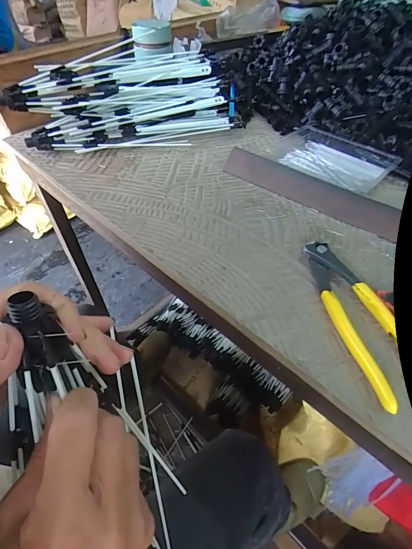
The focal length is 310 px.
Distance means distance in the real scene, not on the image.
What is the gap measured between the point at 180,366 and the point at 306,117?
2.432ft

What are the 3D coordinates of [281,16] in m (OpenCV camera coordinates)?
(0.173, -0.591, 0.712)

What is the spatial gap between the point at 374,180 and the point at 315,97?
18.7 centimetres

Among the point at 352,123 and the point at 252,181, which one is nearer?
the point at 252,181

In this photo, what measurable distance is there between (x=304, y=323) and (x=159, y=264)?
151 mm

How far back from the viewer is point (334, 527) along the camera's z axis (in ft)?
2.58

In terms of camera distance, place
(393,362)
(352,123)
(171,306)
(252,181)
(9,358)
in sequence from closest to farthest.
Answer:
1. (9,358)
2. (393,362)
3. (252,181)
4. (352,123)
5. (171,306)

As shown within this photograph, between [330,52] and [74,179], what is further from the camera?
[330,52]

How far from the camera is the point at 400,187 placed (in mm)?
416

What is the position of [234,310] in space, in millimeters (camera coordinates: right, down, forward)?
(25, 32, 276)

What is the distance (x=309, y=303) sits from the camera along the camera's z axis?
0.930ft

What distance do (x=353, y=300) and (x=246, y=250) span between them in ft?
0.37

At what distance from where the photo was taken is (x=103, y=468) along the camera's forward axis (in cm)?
14.7

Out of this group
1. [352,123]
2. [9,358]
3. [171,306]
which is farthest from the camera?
[171,306]

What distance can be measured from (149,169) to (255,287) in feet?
0.81

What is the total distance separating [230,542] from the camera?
1.089 feet

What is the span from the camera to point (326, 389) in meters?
0.23

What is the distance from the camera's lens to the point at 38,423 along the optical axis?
161 millimetres

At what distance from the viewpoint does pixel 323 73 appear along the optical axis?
0.51 metres

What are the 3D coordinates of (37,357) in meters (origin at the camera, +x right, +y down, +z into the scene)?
(-0.084, 0.042, 0.155)

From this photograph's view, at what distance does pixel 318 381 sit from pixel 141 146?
15.96 inches

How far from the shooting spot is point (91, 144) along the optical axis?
17.84 inches

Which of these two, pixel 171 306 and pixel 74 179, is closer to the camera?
pixel 74 179
